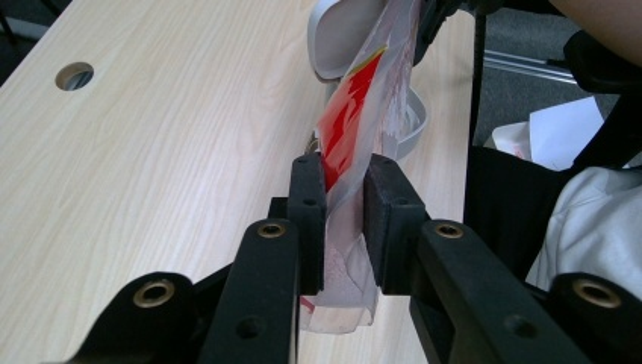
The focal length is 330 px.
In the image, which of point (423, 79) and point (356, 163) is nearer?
point (356, 163)

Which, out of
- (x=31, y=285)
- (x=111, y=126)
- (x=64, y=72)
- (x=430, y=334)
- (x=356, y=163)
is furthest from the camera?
(x=64, y=72)

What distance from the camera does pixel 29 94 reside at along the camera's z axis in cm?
42.3

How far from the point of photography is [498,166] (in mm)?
468

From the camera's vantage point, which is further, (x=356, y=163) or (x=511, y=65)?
(x=511, y=65)

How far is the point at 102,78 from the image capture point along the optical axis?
1.423 feet

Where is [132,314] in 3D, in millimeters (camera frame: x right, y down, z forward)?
(-32, 22, 55)

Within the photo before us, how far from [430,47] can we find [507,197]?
0.228 meters

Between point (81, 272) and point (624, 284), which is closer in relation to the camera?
point (624, 284)

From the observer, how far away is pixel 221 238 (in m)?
0.342

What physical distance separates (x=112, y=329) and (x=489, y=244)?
1.430 ft

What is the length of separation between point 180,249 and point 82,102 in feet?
0.812

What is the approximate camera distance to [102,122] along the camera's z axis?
0.404 metres

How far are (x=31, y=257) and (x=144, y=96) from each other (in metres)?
0.217

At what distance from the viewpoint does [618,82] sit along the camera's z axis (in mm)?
356

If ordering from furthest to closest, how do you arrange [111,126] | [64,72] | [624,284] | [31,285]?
[64,72]
[111,126]
[31,285]
[624,284]

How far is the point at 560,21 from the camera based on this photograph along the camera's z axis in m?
1.353

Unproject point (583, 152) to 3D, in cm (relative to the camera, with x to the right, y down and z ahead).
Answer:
(36.6, -4.2, 45.4)

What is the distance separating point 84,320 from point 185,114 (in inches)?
9.58

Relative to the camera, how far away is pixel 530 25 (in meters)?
1.345

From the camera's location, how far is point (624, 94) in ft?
1.207

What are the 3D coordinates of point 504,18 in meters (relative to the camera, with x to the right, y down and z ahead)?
(0.767, -0.681, 1.360)

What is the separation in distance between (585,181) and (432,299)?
18.23 inches
